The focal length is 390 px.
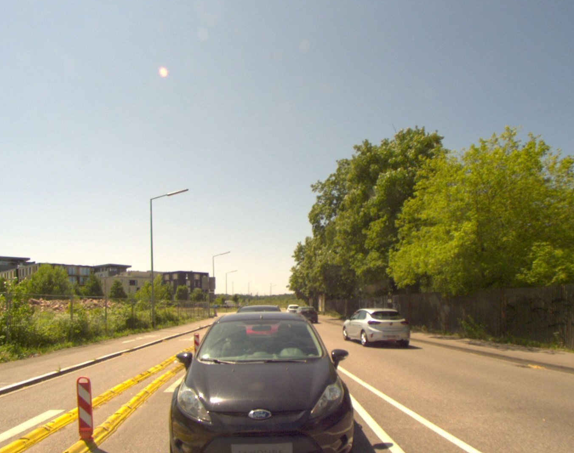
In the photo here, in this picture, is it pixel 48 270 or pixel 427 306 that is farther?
pixel 48 270

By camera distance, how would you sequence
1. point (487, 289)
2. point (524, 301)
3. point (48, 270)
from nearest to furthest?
point (524, 301) → point (487, 289) → point (48, 270)

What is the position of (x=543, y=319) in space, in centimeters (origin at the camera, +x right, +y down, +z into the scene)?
(855, 312, 1297)

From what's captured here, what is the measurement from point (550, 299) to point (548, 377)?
481 centimetres

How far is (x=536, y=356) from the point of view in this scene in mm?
11360

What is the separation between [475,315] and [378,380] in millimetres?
10481

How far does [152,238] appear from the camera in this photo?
2443cm

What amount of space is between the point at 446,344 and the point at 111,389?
1232cm

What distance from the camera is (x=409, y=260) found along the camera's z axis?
17.1 metres

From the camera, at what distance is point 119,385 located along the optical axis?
7.76 m

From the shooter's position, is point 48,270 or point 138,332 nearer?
point 138,332

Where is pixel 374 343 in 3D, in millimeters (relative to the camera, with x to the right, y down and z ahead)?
(3012, 4010, 12940)

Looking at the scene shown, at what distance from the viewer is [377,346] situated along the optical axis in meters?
12.6

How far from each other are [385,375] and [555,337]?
718cm

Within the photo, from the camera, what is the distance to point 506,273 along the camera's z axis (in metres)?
14.3

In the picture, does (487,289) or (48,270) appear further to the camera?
(48,270)

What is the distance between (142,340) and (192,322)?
644 inches

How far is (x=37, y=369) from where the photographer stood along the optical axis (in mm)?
9457

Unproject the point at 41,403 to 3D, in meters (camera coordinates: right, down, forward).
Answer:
(-4.40, 3.12, 6.26)

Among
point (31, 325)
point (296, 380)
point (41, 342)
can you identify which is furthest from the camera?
point (41, 342)

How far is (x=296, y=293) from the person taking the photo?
225ft

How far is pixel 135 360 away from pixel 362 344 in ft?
29.8

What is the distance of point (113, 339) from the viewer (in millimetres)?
16906
